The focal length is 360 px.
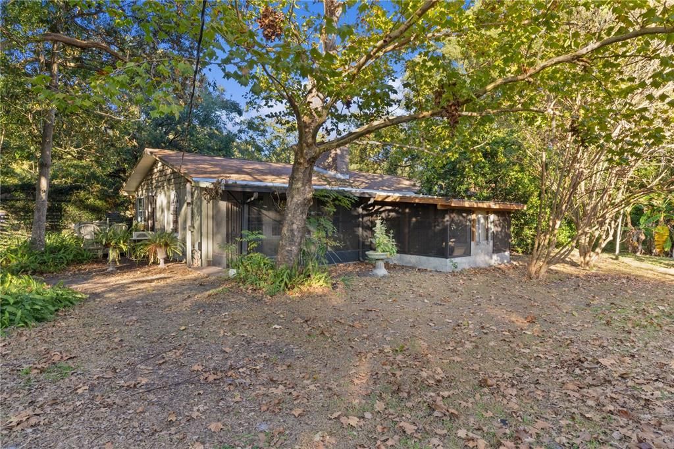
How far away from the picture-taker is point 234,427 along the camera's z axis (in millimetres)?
3020

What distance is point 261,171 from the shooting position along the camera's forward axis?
12156 millimetres

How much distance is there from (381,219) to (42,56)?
10.8 m

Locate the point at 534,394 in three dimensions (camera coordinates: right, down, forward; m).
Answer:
(1.96, 1.69, 3.62)

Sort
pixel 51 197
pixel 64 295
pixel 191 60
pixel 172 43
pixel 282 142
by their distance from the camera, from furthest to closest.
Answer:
1. pixel 282 142
2. pixel 51 197
3. pixel 172 43
4. pixel 64 295
5. pixel 191 60

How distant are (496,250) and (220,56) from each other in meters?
12.0

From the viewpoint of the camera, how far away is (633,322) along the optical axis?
5.93 m

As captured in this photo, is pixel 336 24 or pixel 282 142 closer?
pixel 336 24

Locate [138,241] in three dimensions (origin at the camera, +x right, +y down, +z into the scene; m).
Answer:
(-6.90, 0.61, 12.64)

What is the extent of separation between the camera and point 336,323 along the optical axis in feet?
18.1

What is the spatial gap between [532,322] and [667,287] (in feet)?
19.3

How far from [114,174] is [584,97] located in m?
19.0

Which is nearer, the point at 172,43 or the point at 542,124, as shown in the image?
the point at 542,124

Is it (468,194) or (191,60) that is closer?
(191,60)

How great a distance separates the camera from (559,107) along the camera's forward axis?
7613mm

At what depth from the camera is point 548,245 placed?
387 inches

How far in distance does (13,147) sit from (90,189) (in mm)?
4829

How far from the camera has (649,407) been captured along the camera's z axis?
3.35 metres

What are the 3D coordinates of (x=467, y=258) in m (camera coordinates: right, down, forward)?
(4.33, 1.12, 12.06)

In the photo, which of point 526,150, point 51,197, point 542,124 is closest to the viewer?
point 542,124

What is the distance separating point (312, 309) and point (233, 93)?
582 inches

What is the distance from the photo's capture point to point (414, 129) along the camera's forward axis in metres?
8.74

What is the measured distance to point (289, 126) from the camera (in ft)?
29.9
